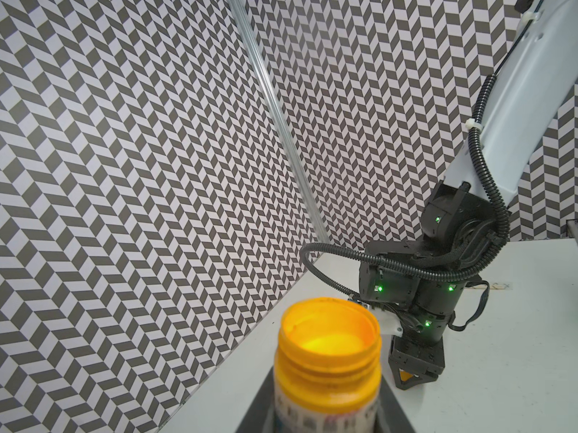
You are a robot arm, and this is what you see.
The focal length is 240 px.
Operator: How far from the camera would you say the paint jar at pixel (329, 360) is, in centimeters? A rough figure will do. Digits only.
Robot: 6
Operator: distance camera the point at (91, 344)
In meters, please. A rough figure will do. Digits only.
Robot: 0.47
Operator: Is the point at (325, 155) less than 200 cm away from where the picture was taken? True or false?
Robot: true
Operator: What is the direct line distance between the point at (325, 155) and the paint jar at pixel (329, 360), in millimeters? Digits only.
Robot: 792
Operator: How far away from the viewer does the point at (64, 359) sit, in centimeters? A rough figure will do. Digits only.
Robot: 45
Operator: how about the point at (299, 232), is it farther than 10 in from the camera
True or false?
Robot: true
